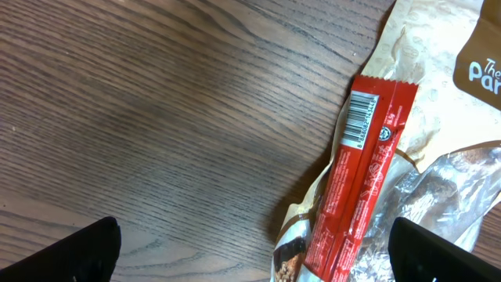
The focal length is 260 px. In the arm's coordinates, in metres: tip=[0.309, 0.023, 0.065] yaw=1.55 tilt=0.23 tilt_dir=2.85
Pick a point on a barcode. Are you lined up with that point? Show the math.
Barcode: pixel (362, 100)
Going straight down, the gripper lands at: (242, 166)
Error right in the picture ≈ 0.070 m
Error up in the picture ≈ 0.044 m
Picture right, in the arm's axes = (cos(yaw), sin(yaw)) = (cos(1.55), sin(1.55)) = (0.021, 1.000)
Picture up, in the arm's axes = (-sin(yaw), cos(yaw)) = (-1.000, 0.021)
Move = error right × picture right + error up × picture up = 0.070 × (0.021, 1.000) + 0.044 × (-1.000, 0.021) = (-0.043, 0.071) m
Goal = tip + move = (0.309, 0.023) + (-0.043, 0.071) = (0.266, 0.094) m
Length of the move = √((-0.043)² + 0.071²) = 0.083 m
Lined up (within 0.02 m)? 0.083 ≥ 0.02, so no
